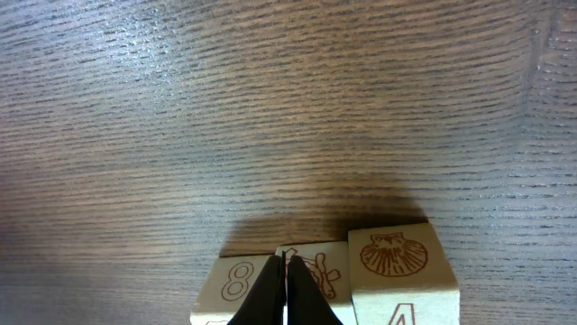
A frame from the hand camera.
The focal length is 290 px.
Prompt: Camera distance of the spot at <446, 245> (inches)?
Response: approx. 4.3 in

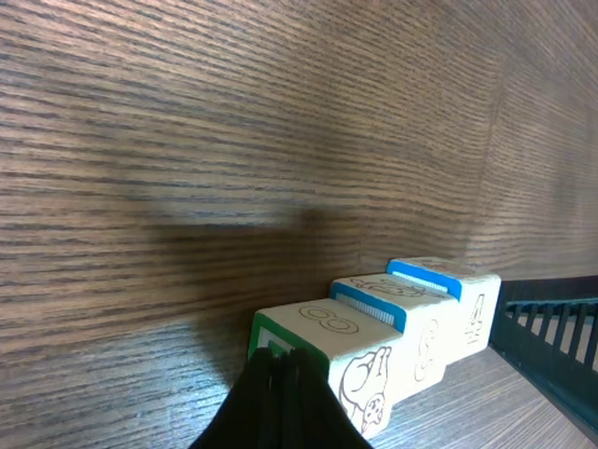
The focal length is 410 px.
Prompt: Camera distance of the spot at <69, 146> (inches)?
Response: approx. 3.1 in

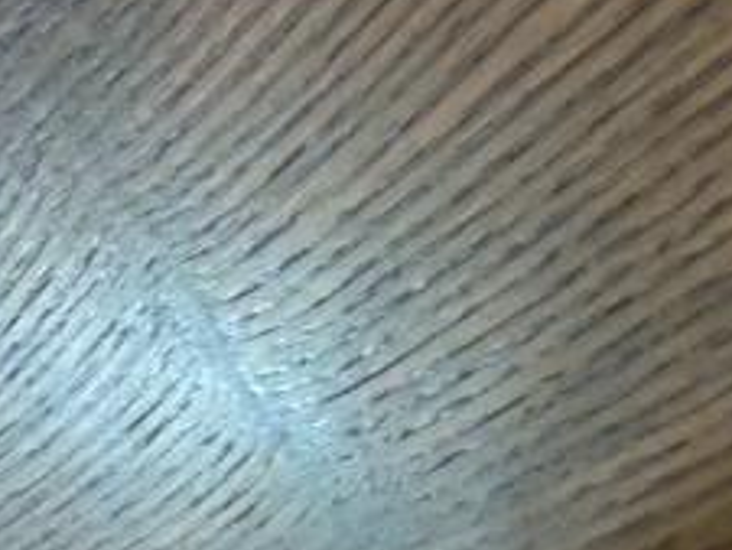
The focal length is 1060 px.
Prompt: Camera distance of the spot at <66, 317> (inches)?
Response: approx. 4.4 in

